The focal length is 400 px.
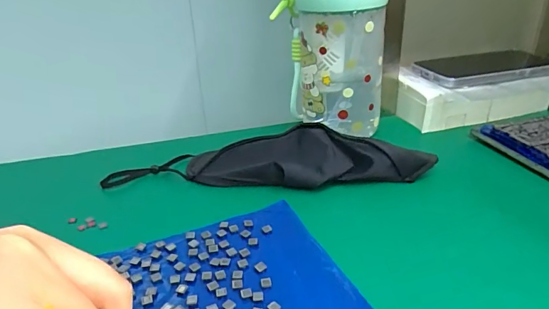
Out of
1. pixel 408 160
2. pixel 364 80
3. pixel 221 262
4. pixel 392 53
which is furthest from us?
pixel 392 53

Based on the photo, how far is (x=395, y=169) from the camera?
0.339 metres

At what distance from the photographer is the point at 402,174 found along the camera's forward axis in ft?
1.110

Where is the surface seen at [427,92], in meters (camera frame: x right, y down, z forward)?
(0.159, -0.064, 0.425)

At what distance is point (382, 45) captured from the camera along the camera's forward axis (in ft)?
1.252

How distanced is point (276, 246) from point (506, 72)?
12.83 inches

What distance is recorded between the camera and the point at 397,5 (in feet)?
1.305

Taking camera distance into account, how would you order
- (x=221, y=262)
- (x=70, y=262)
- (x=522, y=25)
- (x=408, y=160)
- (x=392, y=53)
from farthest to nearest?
(x=522, y=25), (x=392, y=53), (x=408, y=160), (x=221, y=262), (x=70, y=262)

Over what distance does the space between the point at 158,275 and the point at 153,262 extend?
1.4 cm

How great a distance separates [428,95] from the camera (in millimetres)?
422

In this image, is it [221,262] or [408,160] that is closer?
[221,262]

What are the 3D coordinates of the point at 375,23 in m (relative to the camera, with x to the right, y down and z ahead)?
(0.090, -0.117, 0.364)

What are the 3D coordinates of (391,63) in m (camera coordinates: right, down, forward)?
(0.128, -0.100, 0.445)

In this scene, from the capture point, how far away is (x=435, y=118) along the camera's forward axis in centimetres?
43.1

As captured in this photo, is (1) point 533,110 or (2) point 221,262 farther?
(1) point 533,110

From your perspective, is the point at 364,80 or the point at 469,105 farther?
the point at 469,105

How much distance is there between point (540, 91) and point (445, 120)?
0.357ft

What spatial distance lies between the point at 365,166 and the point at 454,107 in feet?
0.538

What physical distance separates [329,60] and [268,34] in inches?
9.41

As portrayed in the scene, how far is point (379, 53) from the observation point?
15.10 inches

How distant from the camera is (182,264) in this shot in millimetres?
260

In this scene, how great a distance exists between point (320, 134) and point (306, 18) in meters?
0.110

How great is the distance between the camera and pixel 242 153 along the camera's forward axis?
0.361 m
